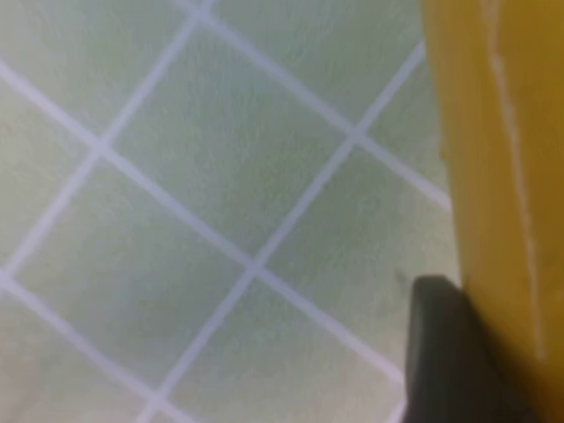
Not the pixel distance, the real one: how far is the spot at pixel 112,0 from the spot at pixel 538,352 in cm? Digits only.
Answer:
14.5
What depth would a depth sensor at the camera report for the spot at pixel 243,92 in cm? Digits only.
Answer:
18.8
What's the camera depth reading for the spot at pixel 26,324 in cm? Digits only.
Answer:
19.3
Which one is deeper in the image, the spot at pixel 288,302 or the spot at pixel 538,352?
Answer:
spot at pixel 288,302
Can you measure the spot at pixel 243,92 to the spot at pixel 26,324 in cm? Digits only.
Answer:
8.0
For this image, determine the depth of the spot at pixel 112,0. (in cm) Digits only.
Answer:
19.2
